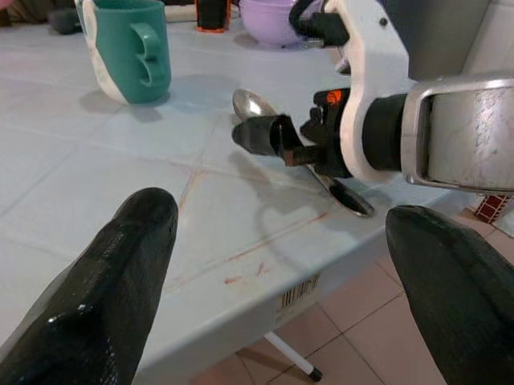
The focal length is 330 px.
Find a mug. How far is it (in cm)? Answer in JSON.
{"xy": [125, 34], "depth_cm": 28.7}
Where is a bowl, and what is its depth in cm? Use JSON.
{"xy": [265, 18], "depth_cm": 52.0}
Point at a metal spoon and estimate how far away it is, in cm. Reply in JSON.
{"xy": [249, 104], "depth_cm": 31.0}
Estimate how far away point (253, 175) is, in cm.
26.4
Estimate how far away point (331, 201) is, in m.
0.243
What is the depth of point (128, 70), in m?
0.304
